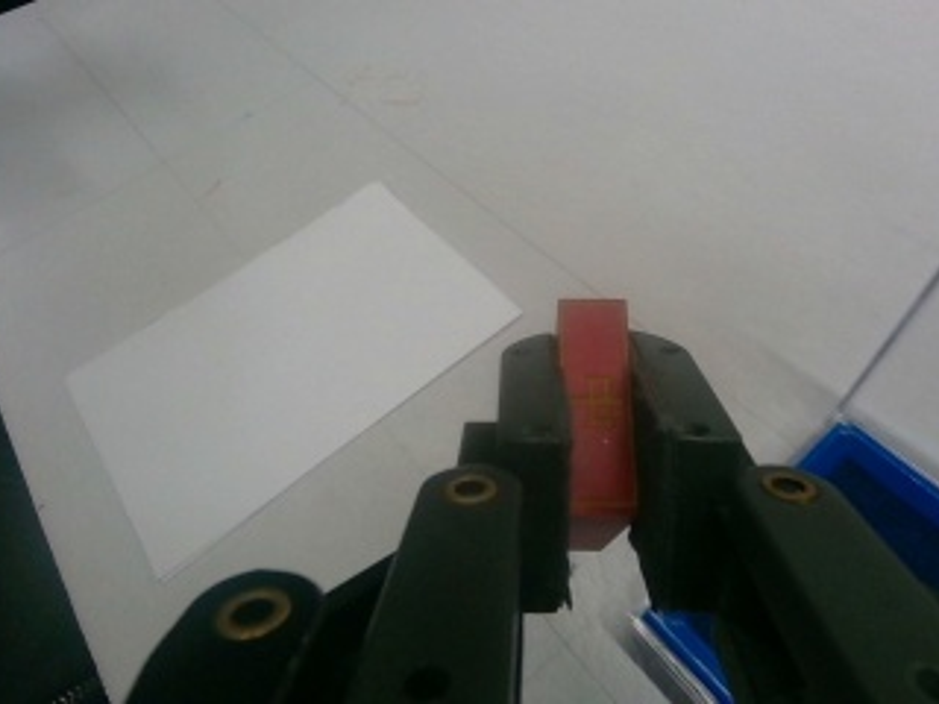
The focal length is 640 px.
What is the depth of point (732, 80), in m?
0.304
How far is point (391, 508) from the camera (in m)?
0.203
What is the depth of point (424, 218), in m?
0.275
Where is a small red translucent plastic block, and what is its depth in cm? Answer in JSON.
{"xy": [591, 332], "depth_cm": 10.4}
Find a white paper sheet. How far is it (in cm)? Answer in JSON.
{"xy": [268, 371], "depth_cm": 23.9}
